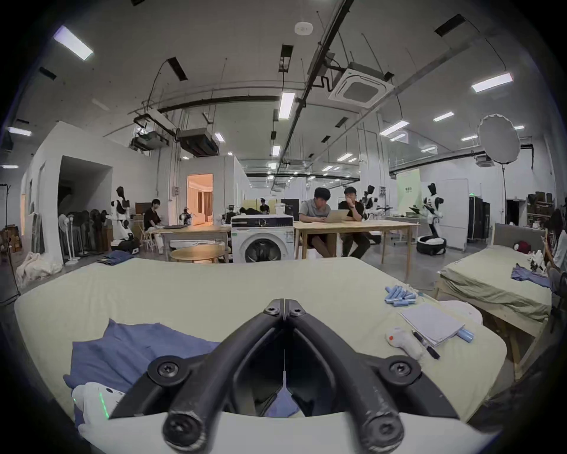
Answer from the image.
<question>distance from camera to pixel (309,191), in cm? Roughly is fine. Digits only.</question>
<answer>933</answer>
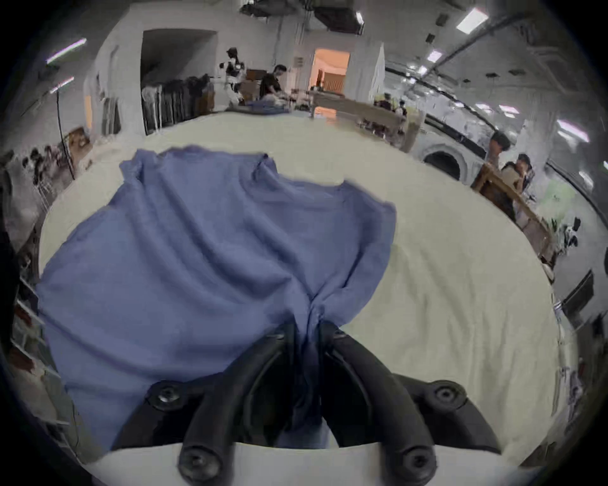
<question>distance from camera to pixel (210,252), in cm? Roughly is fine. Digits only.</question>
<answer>13</answer>
